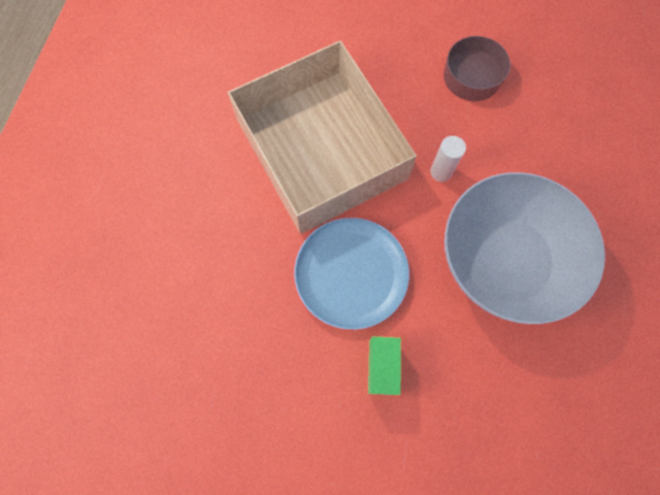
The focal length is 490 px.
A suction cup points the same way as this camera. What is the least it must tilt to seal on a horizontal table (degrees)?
17
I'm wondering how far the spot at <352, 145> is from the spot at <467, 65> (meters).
0.195
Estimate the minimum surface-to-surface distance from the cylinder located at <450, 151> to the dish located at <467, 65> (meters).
0.095
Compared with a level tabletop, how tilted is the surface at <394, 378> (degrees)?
1
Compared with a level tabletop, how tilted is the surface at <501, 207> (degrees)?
47
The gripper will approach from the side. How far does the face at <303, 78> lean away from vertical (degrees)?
0
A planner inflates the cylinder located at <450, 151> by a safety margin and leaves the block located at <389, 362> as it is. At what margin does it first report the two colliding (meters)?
0.207
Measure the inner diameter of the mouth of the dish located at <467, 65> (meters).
0.078
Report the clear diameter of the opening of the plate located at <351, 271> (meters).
0.128
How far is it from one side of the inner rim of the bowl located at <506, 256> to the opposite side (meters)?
0.166
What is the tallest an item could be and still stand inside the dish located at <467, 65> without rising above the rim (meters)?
0.024
